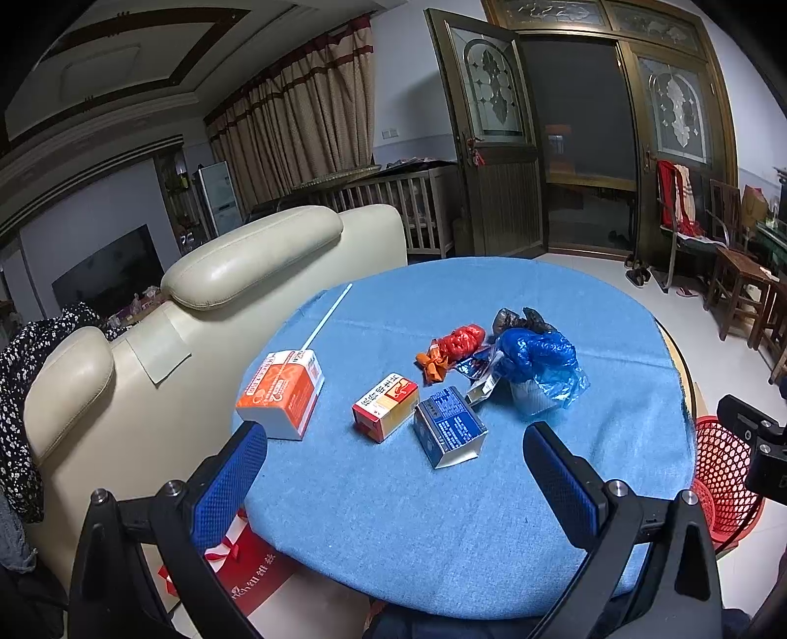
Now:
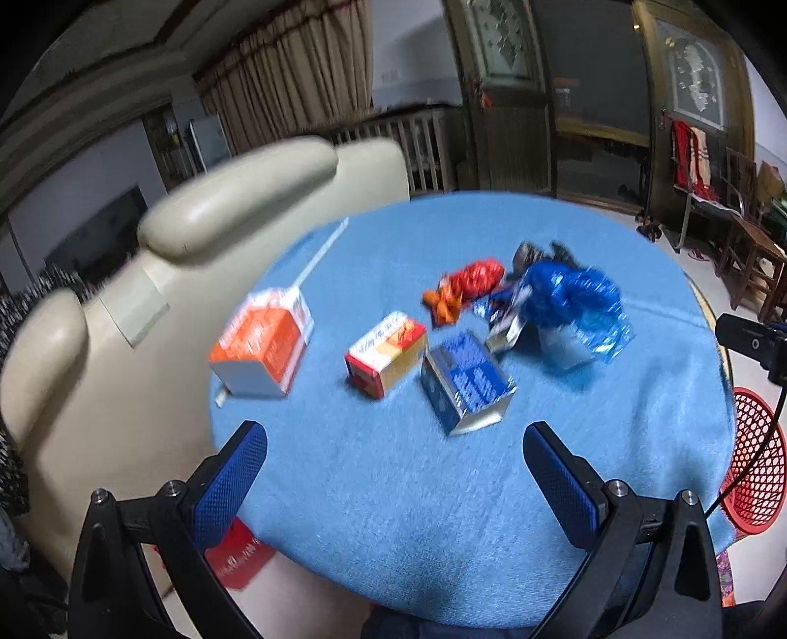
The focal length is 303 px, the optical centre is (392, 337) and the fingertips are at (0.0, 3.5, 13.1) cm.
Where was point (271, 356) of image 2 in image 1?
[291, 405]
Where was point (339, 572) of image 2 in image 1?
[347, 574]
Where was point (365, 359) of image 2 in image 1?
[368, 409]
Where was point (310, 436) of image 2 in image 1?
[323, 471]
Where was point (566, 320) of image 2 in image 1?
[530, 376]
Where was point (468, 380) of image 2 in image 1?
[449, 426]
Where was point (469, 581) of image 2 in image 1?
[450, 579]
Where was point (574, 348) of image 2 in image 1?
[539, 398]
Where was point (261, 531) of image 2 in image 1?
[280, 543]
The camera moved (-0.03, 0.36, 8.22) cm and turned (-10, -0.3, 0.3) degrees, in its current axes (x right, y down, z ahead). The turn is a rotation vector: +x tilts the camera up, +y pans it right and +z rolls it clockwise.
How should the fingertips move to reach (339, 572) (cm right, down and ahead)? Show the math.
Match in image 1: (347, 574)
Lens distortion: too large to triangulate
Estimated depth ≈ 18.9 cm
Right of the camera ≈ -4.4 cm
Down from the camera ≈ 19.2 cm
From the fingertips = (right, down, depth) - fingertips = (-4.4, 19.2, 18.9) - (0.0, 3.5, 13.1) = (-4.4, 15.7, 5.8) cm
Between the fingers? no
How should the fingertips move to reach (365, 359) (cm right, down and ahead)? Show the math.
Match in image 1: (368, 409)
Lens distortion: small
Without the rotation = (368, 409) rotated by (10, 0.3, -0.3) degrees = (370, 355)
Parallax in x = 370 - 365 = 5 px, too small to triangulate
Estimated depth ≈ 30.1 cm
Right of the camera = (x - centre x) × depth / focal length = (365 - 392) × 30.1 / 303 = -2.7 cm
Down from the camera = (y - centre y) × depth / focal length = (359 - 337) × 30.1 / 303 = 2.2 cm
From the fingertips = (right, down, depth) - fingertips = (-2.7, 2.2, 30.1) - (0.0, 3.5, 13.1) = (-2.7, -1.3, 17.0) cm
Between the fingers? no
